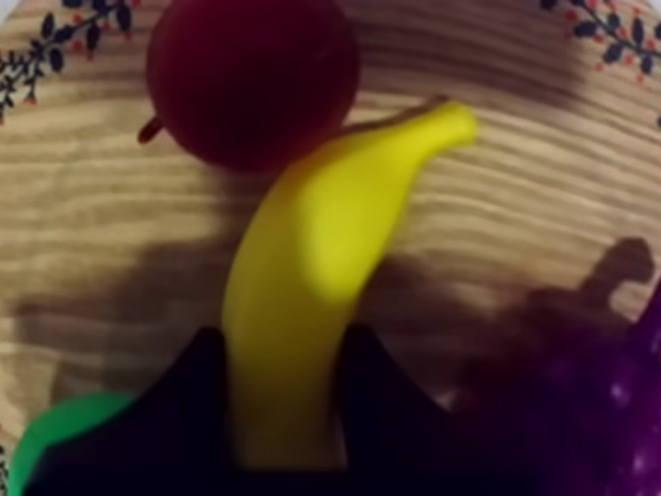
Operator: Please verify whether the lens is less than 27 cm from the spot at pixel (x=325, y=122). Return JSON.
Robot: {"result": true}
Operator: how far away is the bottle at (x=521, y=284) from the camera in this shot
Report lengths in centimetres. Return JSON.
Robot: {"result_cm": null}
Operator: Give the pixel coordinates of the banana. Return JSON.
Robot: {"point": [337, 211]}
